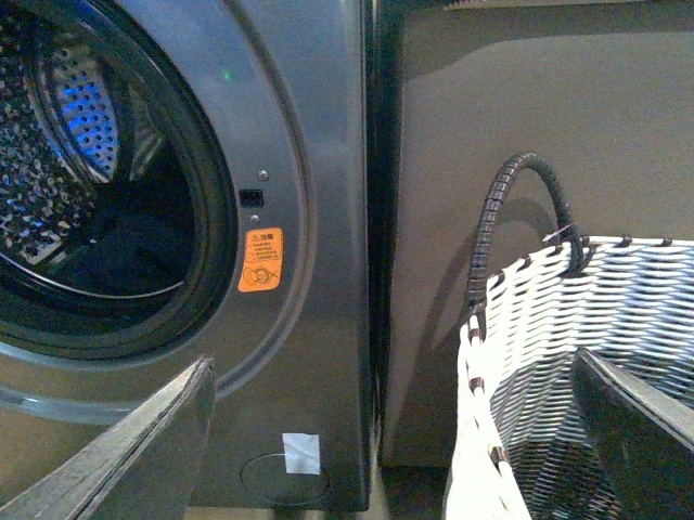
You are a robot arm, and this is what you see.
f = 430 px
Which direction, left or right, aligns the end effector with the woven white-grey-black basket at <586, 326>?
right

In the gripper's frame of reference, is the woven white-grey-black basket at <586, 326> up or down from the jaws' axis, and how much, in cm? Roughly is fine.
down 16 centimetres

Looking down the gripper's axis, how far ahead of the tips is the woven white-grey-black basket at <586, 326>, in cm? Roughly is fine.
22 centimetres

